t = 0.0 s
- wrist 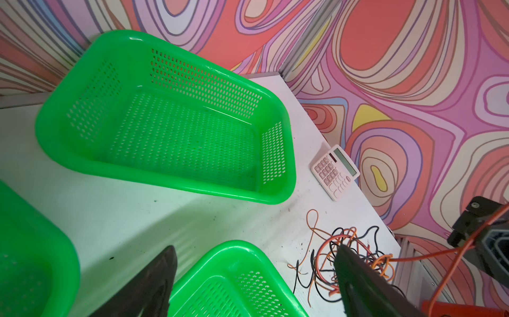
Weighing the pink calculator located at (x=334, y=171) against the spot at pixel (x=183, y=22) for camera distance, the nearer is the spot at pixel (x=183, y=22).
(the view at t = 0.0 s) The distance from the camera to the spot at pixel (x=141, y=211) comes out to 291 millimeters.
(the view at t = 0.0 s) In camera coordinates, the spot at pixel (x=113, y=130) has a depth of 316 millimeters.
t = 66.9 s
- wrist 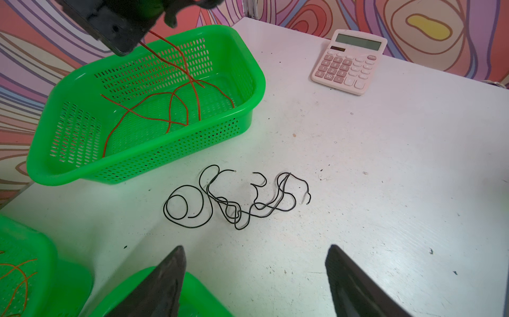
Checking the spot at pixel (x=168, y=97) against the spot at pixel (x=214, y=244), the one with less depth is the spot at pixel (x=214, y=244).
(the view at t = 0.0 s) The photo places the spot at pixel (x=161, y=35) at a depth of 360 millimeters.
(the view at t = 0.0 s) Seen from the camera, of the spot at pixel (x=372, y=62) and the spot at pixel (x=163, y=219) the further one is the spot at pixel (x=372, y=62).
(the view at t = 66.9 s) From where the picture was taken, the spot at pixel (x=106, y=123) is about 404 millimeters away.
